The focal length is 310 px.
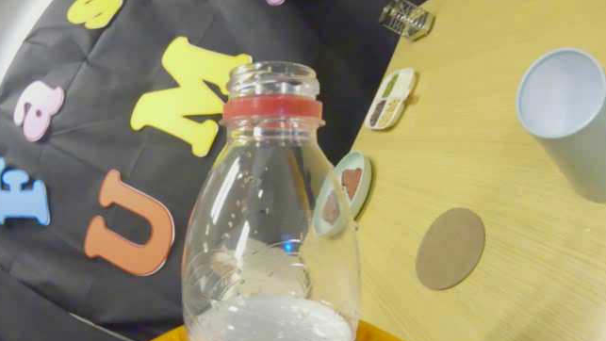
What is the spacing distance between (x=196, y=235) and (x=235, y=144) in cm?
3.5

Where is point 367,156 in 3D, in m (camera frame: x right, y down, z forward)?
(0.144, -0.037, 0.683)

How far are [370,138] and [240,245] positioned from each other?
2.215 ft

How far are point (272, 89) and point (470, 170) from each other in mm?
311

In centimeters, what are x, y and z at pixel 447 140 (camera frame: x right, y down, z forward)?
(20.6, -5.2, 40.7)

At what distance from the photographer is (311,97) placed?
0.325ft

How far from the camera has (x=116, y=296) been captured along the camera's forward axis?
2.643 feet

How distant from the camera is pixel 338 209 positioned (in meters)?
0.10

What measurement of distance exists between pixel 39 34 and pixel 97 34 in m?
0.35

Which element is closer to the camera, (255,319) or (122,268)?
(255,319)

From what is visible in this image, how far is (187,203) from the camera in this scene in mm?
827

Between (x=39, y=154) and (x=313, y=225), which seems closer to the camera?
(x=313, y=225)

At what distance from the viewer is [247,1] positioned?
0.83 meters

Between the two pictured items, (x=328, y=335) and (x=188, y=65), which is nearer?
(x=328, y=335)

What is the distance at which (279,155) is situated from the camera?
3.58 inches

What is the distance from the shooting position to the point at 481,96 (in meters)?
0.37

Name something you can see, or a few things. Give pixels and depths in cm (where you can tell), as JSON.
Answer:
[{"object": "white cup", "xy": [583, 121]}, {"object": "bottle", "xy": [270, 263], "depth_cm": 8.2}, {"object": "round brown coaster", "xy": [450, 248], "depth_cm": 28.7}, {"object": "little wire rack", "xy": [406, 18]}, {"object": "wooden table", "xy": [532, 300]}]

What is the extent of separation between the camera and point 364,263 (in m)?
0.43
